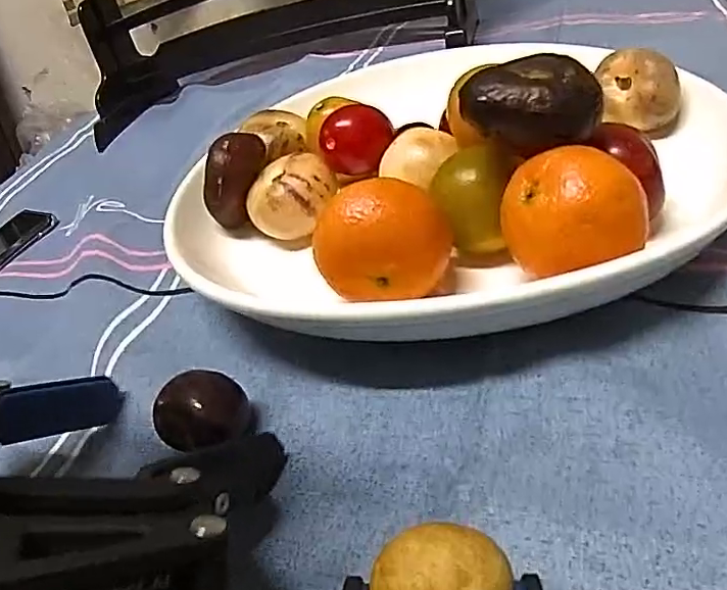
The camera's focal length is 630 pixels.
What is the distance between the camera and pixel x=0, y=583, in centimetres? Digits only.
8.4
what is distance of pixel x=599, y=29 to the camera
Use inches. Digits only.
16.9
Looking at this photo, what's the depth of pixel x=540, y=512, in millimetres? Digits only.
142
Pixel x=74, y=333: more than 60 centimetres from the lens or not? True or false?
false
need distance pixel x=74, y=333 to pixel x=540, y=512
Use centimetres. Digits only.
23.3
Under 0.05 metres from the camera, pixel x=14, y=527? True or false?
false
